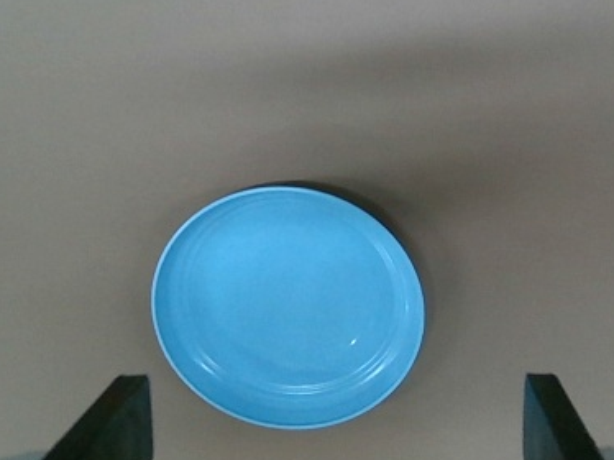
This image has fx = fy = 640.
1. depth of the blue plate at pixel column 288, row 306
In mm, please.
479 millimetres.
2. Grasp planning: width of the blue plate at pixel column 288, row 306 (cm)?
19.6 centimetres.
